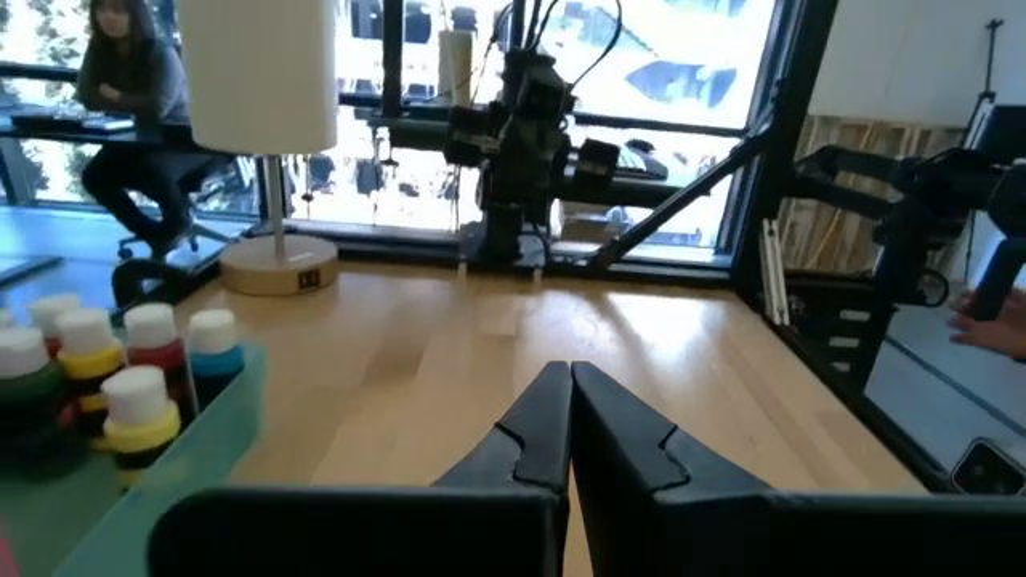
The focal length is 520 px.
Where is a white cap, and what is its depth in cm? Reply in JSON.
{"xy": [133, 390], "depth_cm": 27.5}
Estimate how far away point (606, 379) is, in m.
0.096
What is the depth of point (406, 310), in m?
0.622
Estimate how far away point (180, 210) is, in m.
2.556
